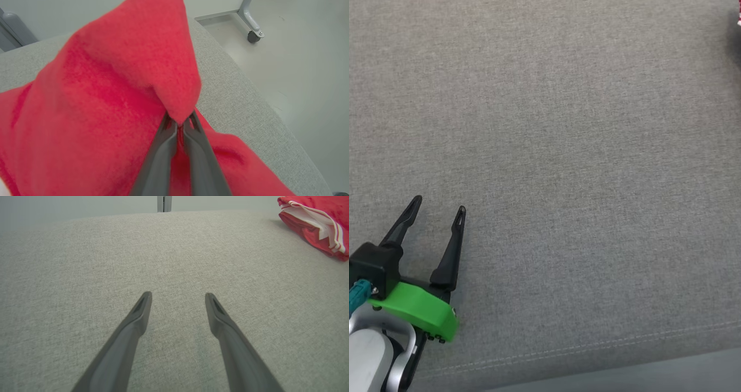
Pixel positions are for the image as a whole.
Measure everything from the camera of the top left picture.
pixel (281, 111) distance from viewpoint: 62.9cm
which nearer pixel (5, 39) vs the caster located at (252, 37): pixel (5, 39)
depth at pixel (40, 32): 53.2cm
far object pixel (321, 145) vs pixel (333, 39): pixel (333, 39)
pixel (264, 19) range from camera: 93.0cm
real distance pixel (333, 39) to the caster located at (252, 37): 53.9cm
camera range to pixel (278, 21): 91.6cm
